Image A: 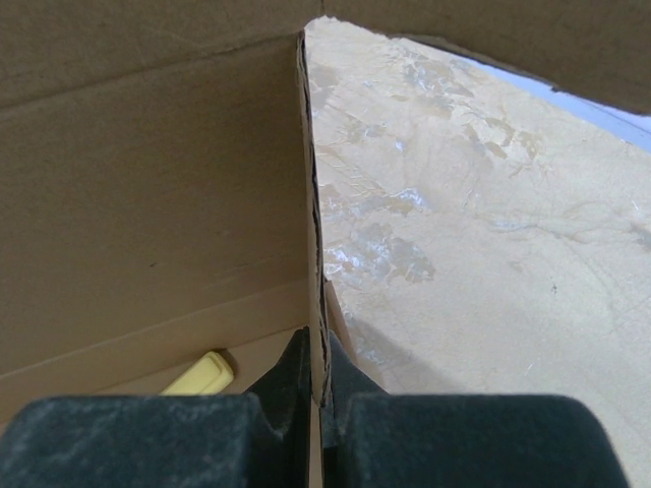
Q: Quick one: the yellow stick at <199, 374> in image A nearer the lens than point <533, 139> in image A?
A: Yes.
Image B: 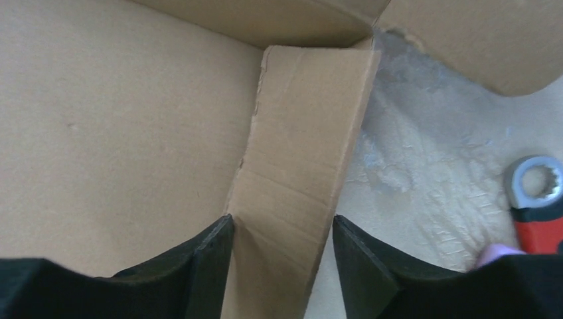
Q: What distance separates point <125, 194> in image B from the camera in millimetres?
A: 181 mm.
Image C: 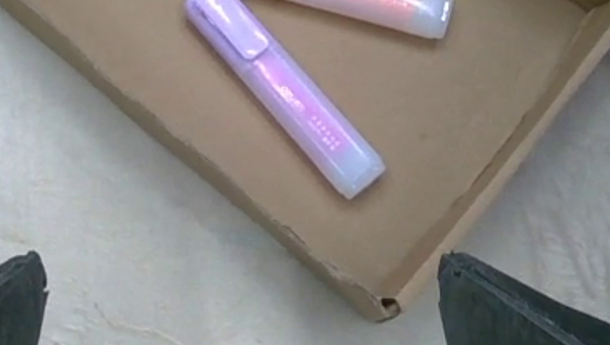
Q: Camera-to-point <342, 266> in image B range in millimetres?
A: 124 mm.
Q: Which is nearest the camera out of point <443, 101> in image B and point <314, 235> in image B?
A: Point <314, 235> in image B.
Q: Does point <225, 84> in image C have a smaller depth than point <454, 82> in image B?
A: No.
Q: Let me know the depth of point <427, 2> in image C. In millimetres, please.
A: 328 mm.
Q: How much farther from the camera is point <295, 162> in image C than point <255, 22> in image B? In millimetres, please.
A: 173 mm.
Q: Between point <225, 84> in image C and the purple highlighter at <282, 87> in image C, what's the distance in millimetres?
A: 31 mm.
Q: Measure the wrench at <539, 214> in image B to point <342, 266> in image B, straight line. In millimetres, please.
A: 128 mm.
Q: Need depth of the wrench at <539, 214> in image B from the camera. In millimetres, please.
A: 163 mm.
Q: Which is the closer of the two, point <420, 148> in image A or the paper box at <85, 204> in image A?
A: The paper box at <85, 204> in image A.
